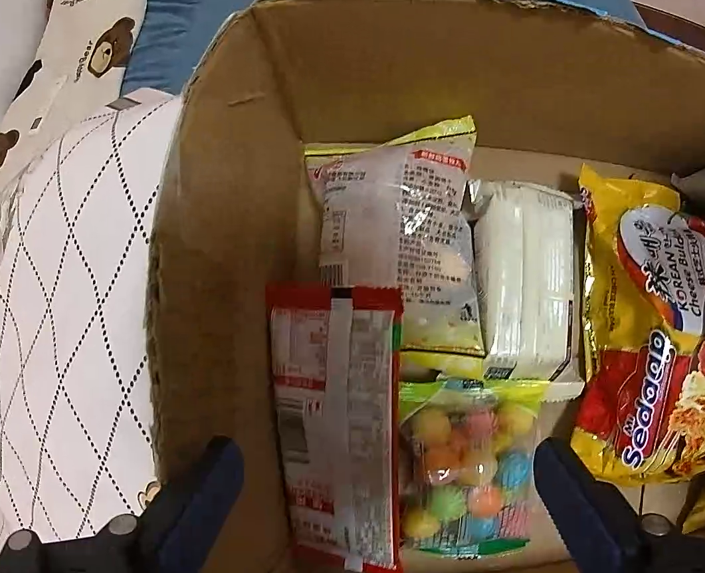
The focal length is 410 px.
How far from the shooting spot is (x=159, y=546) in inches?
2.44

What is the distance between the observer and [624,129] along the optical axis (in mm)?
169

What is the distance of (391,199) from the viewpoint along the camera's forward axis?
163mm

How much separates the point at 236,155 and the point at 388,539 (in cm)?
16.5

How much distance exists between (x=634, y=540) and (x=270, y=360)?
0.487 feet

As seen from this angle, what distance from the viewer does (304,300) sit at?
0.164 metres

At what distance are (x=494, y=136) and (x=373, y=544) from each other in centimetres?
20.7

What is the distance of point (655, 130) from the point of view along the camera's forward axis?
16.2cm

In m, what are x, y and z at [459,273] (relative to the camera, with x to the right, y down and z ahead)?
(0.045, -0.006, 0.168)

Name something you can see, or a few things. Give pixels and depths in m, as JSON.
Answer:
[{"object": "red-and-silver foil sachet", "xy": [335, 440], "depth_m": 0.156}, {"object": "brown cardboard box", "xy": [251, 154], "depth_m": 0.151}, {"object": "candy bag", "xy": [467, 463], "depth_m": 0.156}]

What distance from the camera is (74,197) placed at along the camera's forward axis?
0.235 meters

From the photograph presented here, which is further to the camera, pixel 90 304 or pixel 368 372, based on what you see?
pixel 90 304

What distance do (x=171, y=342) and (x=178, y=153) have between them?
0.180ft

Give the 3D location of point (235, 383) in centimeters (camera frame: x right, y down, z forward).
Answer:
(-4.3, 3.4, 14.1)

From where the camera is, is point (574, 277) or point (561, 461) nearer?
point (561, 461)

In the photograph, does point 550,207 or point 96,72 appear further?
point 96,72

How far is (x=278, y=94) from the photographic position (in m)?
0.164

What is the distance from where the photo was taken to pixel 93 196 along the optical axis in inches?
9.10
